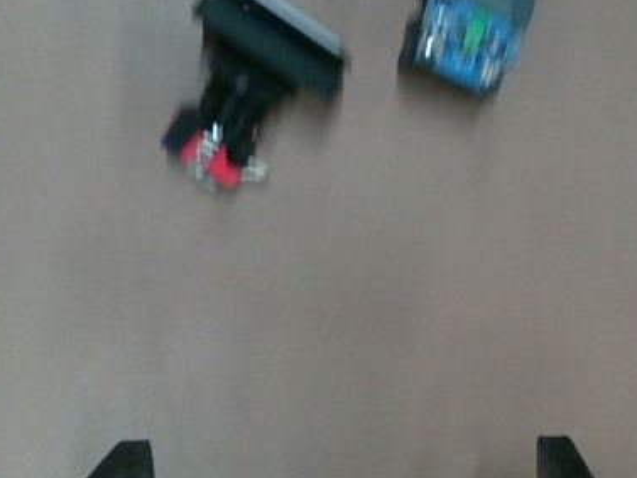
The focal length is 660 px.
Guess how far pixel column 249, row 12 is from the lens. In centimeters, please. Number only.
20.0
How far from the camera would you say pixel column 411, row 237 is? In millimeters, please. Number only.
252
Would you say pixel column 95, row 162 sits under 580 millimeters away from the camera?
Yes.
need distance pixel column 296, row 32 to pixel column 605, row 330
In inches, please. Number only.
7.1
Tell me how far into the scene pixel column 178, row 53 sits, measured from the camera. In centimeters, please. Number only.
22.9
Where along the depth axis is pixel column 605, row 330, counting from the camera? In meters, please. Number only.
0.272
